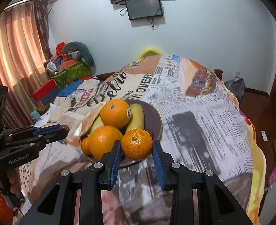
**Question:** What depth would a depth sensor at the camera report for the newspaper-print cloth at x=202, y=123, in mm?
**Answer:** Its depth is about 232 millimetres.

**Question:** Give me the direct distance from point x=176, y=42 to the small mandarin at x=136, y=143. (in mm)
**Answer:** Estimated: 1424 millimetres.

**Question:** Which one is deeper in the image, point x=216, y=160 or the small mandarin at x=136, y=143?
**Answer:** It's point x=216, y=160.

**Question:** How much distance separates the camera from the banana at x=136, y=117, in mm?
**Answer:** 237 millimetres, roughly.

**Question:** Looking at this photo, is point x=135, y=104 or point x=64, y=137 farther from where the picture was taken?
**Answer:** Farther: point x=135, y=104

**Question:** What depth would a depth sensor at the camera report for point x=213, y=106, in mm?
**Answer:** Depth: 268 millimetres.

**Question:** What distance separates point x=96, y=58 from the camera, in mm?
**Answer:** Depth: 1507 millimetres.

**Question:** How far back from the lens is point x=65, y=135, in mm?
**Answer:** 151 millimetres from the camera.

